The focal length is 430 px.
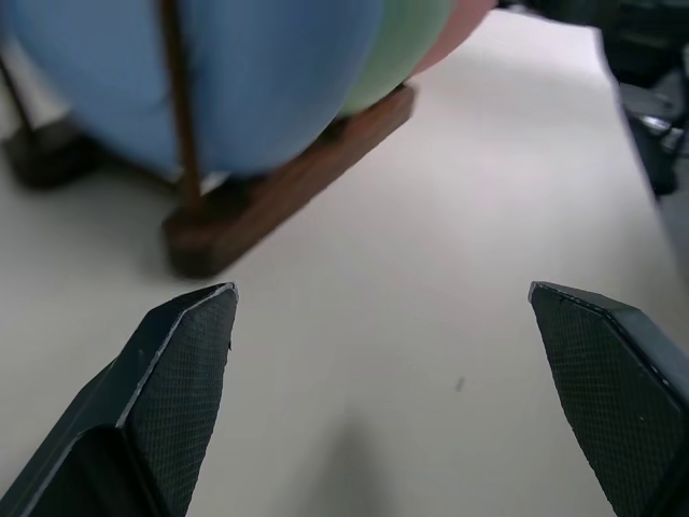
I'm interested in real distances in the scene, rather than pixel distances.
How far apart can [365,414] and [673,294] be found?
0.163 metres

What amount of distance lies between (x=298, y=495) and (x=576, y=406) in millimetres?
75

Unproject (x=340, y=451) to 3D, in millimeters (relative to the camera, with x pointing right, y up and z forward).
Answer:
(-2, -57, 125)

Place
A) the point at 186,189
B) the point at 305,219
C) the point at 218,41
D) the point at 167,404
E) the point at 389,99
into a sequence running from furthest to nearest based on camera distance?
the point at 389,99 > the point at 305,219 > the point at 186,189 > the point at 218,41 > the point at 167,404

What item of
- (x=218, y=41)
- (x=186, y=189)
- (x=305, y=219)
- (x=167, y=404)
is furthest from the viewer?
(x=305, y=219)

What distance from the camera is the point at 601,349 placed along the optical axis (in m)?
0.074

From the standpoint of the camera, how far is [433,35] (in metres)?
0.183

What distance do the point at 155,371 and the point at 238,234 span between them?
112 mm

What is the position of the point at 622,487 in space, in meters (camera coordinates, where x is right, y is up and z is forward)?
(0.045, -0.036, 0.067)

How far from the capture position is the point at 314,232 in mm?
198

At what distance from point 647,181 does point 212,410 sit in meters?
0.313

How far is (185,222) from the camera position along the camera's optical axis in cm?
16.1

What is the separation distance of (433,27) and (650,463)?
17.3cm

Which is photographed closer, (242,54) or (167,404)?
(167,404)

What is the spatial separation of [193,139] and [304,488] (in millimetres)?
111

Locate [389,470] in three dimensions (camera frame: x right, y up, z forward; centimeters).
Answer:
(1.2, -6.1, 12.4)

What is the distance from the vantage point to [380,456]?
4.96 inches

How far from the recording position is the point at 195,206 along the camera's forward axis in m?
0.157

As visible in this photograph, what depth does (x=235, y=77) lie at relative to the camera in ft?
0.394

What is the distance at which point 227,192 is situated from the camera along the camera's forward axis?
0.579ft

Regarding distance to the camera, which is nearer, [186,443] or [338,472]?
[186,443]

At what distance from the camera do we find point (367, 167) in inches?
9.58

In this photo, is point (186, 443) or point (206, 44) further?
point (206, 44)
